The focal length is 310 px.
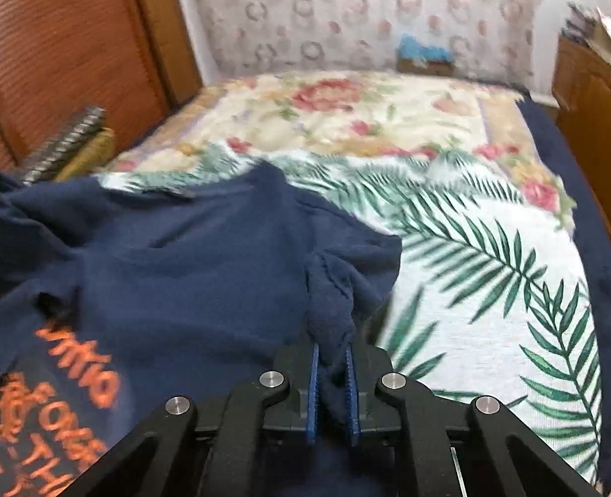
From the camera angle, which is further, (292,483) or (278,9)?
(278,9)

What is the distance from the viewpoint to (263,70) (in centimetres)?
179.3

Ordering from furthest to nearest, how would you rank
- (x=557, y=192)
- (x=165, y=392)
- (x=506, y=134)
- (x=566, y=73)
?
(x=566, y=73) → (x=506, y=134) → (x=557, y=192) → (x=165, y=392)

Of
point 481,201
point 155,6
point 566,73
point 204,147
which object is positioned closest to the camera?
point 481,201

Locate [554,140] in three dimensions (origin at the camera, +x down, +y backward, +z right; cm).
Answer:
(-32.3, -64.9, 74.4)

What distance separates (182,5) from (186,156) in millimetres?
1528

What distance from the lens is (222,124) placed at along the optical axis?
944 millimetres

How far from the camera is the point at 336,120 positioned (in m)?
0.829

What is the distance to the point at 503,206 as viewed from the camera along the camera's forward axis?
17.7 centimetres

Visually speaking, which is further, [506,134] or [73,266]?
[506,134]

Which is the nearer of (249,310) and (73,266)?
(249,310)

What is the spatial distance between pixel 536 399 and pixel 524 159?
0.729 meters

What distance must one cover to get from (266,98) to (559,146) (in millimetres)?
1017

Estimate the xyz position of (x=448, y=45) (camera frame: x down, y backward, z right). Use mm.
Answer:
(-1144, -1306, 786)

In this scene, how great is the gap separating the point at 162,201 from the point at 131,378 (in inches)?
5.91

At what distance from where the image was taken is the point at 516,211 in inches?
6.76

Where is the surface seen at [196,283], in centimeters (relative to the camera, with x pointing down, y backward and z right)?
(2.1, -17.5, -6.6)

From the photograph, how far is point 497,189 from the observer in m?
0.407

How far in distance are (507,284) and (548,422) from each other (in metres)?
0.080

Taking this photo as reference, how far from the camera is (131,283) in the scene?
18.2 centimetres

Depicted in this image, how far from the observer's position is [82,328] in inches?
6.56

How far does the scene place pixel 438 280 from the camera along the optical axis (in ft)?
0.503

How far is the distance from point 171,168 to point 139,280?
677mm
